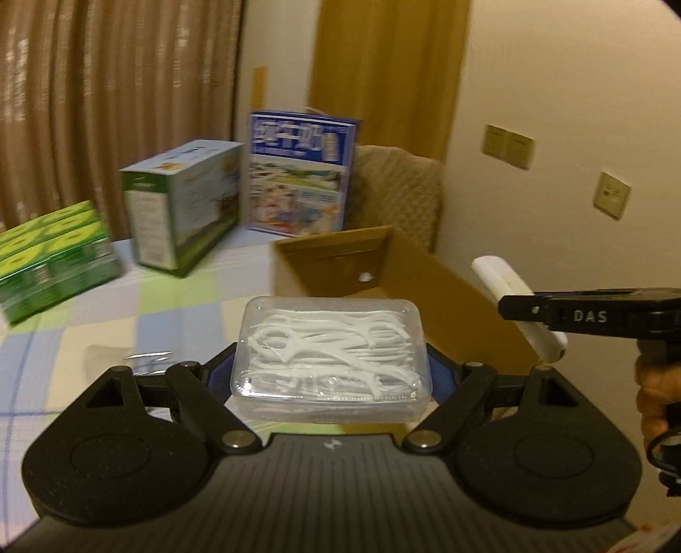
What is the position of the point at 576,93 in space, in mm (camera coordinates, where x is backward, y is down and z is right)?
(-514, -436, 599)

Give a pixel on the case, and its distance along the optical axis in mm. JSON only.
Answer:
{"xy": [502, 277], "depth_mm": 234}

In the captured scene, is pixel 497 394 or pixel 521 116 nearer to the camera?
pixel 497 394

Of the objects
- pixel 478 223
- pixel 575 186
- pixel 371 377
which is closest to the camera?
pixel 371 377

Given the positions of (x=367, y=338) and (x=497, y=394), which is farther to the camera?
(x=367, y=338)

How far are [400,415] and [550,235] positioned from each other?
2.660 feet

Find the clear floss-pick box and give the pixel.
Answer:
(332, 353)

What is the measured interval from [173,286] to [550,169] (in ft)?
2.980

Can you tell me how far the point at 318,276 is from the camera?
1.676 feet

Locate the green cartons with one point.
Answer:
[55,260]

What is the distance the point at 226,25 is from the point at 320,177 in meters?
1.093

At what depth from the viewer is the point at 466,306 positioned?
1.350 ft

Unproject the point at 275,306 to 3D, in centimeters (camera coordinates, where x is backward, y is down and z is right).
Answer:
(-14.9, 1.7, -2.7)

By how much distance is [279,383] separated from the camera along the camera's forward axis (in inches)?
4.62

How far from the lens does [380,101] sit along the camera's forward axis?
74.8 centimetres

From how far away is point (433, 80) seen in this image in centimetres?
78.2

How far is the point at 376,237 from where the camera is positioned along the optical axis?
52.5 centimetres

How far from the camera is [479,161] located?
0.848 metres

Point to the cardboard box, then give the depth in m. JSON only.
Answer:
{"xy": [404, 272], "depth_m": 0.525}

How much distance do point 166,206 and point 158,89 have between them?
1037 mm

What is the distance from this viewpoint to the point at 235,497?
0.043 meters
